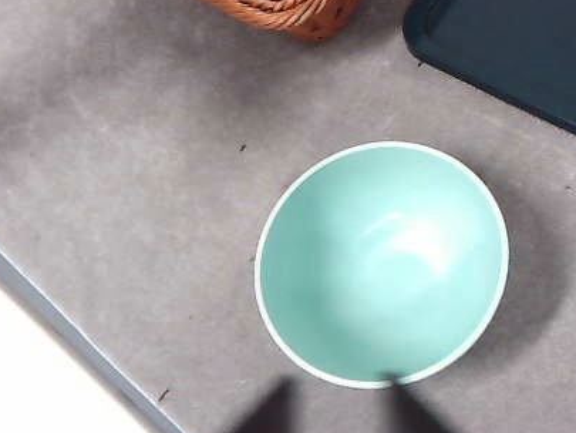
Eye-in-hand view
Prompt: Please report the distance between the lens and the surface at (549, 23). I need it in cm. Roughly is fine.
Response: Approximately 36 cm.

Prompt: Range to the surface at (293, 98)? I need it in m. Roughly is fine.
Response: Approximately 0.41 m.

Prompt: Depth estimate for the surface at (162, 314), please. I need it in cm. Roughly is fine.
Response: Depth: 39 cm.

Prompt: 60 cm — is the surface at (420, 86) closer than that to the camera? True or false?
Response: True

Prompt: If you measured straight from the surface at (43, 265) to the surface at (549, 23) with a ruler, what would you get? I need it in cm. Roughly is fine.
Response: About 35 cm apart.

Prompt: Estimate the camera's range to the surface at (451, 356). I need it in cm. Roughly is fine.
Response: Close to 27 cm.

